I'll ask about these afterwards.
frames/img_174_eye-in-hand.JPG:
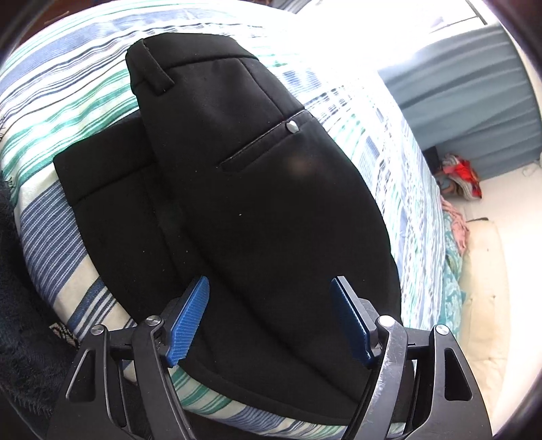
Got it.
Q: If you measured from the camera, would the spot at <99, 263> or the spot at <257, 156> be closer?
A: Pretty sure it's the spot at <99, 263>.
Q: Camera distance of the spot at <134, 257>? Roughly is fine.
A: 10 cm from the camera.
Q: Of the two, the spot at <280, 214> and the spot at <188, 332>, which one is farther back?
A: The spot at <280, 214> lies farther out.
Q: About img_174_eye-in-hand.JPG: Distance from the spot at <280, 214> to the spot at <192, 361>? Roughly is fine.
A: Roughly 11 cm.
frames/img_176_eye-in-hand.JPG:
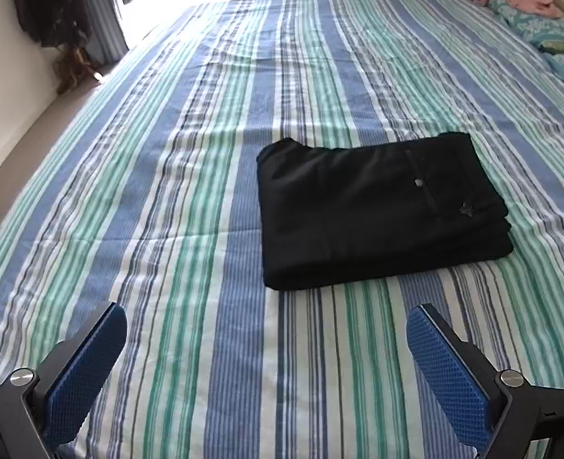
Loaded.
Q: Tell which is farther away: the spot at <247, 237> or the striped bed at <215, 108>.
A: The striped bed at <215, 108>.
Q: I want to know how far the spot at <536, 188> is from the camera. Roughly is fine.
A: It's about 45 cm away.
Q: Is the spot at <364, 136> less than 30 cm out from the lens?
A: no
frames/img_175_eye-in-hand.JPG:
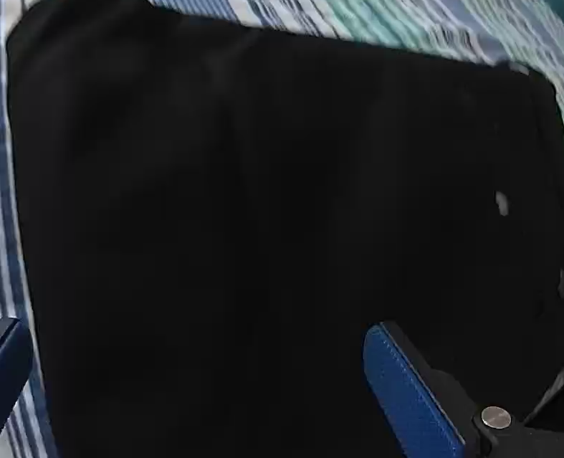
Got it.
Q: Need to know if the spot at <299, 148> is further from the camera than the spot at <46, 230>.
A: yes
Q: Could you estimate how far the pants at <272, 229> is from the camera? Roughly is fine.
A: The depth is 17 cm.
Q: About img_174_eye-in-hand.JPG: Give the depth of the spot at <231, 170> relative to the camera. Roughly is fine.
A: 12 cm from the camera.
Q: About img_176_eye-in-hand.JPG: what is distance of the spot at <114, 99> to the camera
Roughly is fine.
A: About 76 cm.
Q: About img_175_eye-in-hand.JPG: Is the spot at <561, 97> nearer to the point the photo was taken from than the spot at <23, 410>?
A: no
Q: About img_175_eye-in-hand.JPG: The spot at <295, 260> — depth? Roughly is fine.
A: Approximately 17 cm.
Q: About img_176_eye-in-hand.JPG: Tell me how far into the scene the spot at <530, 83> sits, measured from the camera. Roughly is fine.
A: Roughly 67 cm from the viewpoint.
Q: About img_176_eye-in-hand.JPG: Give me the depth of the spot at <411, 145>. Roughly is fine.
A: Approximately 45 cm.
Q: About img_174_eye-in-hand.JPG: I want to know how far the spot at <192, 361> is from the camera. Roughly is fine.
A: Roughly 10 cm from the viewpoint.
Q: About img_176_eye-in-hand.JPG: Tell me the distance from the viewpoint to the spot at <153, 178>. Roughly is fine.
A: About 54 cm.
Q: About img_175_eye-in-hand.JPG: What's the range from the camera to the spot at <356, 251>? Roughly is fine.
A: Roughly 18 cm.
